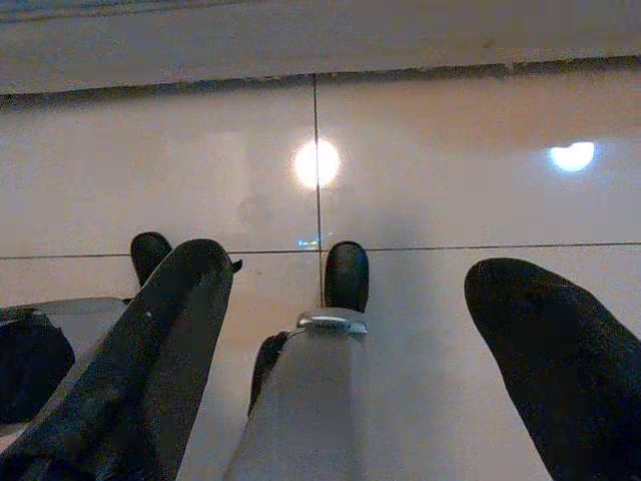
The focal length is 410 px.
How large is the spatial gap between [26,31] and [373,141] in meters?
0.43

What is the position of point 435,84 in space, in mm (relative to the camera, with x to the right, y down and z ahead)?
(166, -226, 599)

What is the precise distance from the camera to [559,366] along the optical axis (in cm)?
7.0

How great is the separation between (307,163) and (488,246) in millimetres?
303

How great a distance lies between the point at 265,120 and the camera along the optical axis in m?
0.62

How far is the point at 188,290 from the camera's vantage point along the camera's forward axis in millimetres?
78

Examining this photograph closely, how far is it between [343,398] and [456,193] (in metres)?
0.48

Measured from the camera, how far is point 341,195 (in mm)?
631

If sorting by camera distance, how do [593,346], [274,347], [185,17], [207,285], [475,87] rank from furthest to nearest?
[475,87]
[185,17]
[274,347]
[207,285]
[593,346]

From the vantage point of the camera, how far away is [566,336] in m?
0.07

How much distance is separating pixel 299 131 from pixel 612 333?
23.13 inches

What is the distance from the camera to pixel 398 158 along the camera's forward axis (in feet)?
2.02

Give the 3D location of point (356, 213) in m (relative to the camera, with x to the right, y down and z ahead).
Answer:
(0.053, -0.038, 0.633)

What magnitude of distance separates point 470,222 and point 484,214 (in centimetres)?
2.4

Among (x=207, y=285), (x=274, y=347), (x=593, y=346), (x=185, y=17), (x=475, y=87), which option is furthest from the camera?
(x=475, y=87)

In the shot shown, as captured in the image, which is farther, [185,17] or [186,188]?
[186,188]

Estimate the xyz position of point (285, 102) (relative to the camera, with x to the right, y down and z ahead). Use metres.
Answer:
(-0.054, -0.205, 0.616)

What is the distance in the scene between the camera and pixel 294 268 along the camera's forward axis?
651 millimetres

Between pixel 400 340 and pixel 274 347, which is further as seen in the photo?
pixel 400 340

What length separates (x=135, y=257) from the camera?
0.65 m

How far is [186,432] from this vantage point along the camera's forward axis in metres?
0.08

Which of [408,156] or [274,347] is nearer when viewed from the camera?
[274,347]
